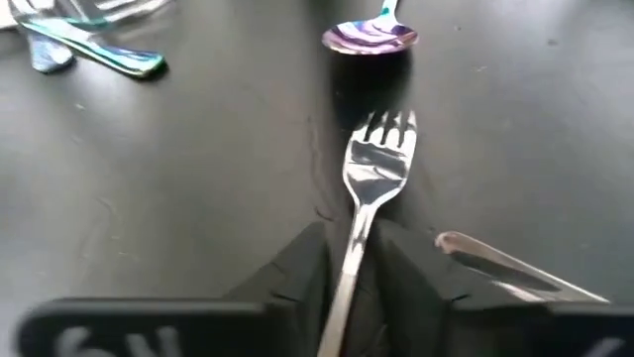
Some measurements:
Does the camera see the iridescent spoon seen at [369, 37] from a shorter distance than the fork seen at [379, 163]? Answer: Nope.
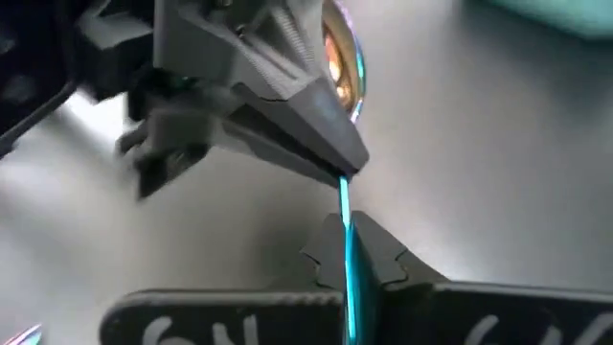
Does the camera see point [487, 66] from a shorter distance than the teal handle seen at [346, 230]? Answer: Nope.
